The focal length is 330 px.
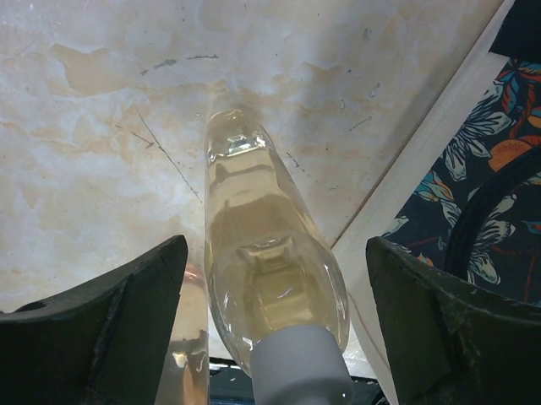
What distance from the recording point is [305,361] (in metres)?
0.093

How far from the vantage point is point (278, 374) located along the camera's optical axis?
0.300 ft

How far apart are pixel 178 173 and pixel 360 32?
158 mm

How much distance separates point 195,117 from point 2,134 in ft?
0.398

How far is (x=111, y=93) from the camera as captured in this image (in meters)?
0.206

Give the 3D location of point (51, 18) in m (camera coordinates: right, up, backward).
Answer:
(-0.125, 0.103, -0.182)

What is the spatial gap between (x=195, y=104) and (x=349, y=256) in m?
0.191

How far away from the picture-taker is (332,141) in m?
0.251

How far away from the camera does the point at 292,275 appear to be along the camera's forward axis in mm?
112

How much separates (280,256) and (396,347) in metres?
0.050

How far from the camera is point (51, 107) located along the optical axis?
204 millimetres

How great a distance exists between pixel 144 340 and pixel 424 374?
3.31 inches

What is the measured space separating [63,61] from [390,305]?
0.219m

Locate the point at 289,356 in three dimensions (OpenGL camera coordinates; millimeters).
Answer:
(4, -44, -94)

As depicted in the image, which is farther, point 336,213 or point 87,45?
point 336,213

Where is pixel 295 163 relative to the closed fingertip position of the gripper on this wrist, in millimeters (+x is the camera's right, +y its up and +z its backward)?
(15, 50, -105)

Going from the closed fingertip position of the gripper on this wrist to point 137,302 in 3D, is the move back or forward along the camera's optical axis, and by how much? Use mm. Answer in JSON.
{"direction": "back", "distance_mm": 51}

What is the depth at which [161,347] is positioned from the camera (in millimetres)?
119

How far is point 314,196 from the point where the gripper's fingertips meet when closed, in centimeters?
13.0

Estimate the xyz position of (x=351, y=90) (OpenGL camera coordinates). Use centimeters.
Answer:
(5.4, 8.0, -23.3)

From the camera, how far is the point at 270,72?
21.7cm

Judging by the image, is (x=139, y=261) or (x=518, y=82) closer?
(x=139, y=261)

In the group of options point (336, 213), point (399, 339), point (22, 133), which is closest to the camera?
point (399, 339)

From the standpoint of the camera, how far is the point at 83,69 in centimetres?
19.7

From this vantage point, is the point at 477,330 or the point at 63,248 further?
the point at 63,248

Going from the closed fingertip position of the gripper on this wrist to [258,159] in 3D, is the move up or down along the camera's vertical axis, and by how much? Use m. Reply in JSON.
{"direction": "up", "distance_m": 0.043}

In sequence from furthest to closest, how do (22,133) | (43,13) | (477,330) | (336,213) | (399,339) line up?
(336,213)
(22,133)
(43,13)
(399,339)
(477,330)
